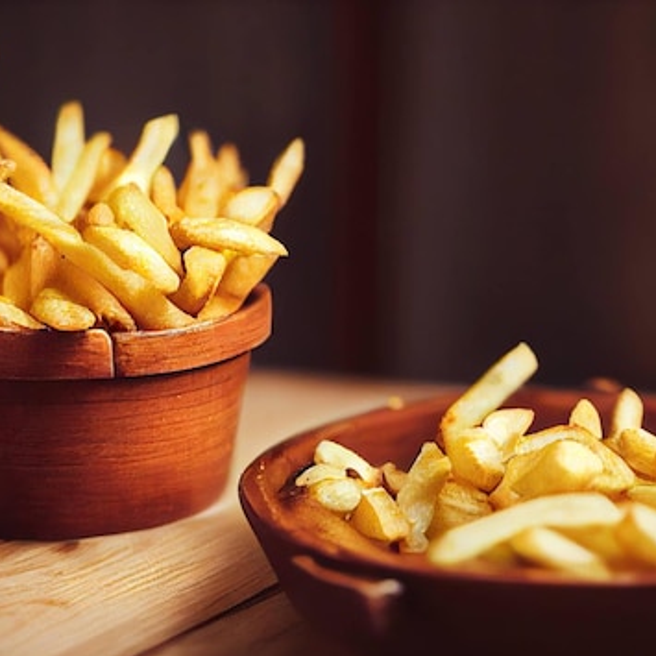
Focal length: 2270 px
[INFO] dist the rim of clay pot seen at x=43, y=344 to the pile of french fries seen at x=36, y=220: 36 mm.
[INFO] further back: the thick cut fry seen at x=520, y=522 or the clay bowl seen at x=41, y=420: The clay bowl.
